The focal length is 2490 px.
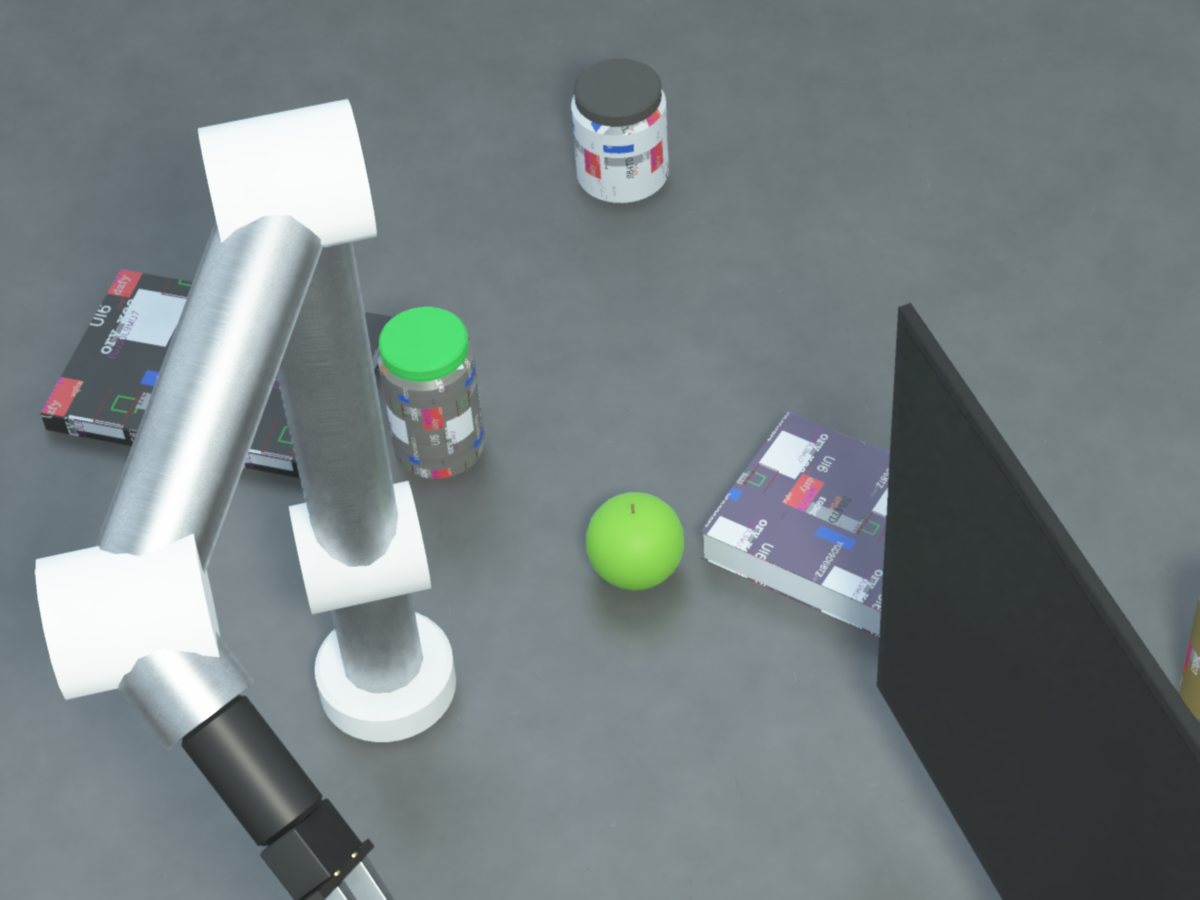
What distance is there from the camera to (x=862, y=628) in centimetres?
186.6

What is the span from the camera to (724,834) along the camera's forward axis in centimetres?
175.8

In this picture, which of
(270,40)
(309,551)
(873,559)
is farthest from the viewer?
(270,40)

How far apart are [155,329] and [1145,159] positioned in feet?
2.844

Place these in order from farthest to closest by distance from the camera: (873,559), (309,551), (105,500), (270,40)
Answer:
1. (270,40)
2. (105,500)
3. (873,559)
4. (309,551)

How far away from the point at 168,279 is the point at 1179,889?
1117mm

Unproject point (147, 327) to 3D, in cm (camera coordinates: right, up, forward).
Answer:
(-37.8, 10.2, 207.9)

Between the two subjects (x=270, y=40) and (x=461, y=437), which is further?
(x=270, y=40)

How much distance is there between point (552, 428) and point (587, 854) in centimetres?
39.9

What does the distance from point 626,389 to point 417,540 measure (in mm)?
388

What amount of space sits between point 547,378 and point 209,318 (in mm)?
731

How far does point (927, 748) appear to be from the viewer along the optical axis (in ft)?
5.389

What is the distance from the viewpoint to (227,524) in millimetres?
1964

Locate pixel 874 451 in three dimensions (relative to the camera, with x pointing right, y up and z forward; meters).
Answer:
(0.213, -0.001, 1.935)

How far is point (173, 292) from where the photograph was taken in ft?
6.904

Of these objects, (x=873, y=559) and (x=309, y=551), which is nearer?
(x=309, y=551)

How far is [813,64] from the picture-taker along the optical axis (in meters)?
2.281

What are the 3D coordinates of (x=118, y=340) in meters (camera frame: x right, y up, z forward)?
(-0.400, 0.091, 2.071)

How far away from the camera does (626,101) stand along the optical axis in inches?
82.88

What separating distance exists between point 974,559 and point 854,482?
0.481 meters

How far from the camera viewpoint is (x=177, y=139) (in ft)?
7.413

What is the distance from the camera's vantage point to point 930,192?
2.165 meters
